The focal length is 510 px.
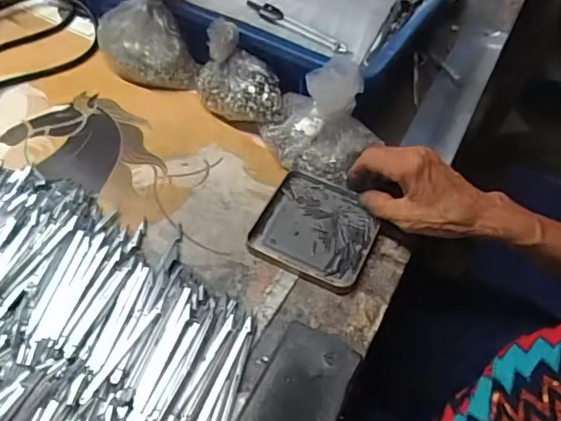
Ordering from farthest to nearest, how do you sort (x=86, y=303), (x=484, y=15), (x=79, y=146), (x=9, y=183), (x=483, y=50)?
(x=484, y=15) → (x=483, y=50) → (x=79, y=146) → (x=9, y=183) → (x=86, y=303)

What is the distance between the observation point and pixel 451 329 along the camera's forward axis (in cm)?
51.1

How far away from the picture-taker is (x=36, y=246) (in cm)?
39.3

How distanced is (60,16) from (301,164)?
0.410 metres

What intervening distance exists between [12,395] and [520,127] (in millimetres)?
1567

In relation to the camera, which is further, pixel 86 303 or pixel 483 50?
pixel 483 50

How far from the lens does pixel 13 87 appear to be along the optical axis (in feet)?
1.776

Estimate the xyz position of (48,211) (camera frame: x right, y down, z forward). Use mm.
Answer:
(-192, 1, 411)

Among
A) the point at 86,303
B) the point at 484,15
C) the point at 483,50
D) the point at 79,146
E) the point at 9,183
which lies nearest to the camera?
the point at 86,303

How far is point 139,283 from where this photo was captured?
393mm

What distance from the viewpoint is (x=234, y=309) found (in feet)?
1.278

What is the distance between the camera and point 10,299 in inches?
14.62

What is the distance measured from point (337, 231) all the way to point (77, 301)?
220 millimetres

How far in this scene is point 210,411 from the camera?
34.0cm

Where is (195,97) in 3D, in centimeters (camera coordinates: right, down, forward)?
(-9.3, -12.2, 54.9)

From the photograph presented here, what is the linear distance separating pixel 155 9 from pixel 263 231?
264mm

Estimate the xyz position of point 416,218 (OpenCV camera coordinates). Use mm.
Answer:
(106, 6, 404)

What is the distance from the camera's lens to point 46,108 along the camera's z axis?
0.529 m

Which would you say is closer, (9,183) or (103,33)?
(9,183)

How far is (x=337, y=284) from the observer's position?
41.2 centimetres

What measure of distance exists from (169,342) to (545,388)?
245 mm

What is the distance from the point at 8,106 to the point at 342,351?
1.397ft

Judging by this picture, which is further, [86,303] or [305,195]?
[305,195]
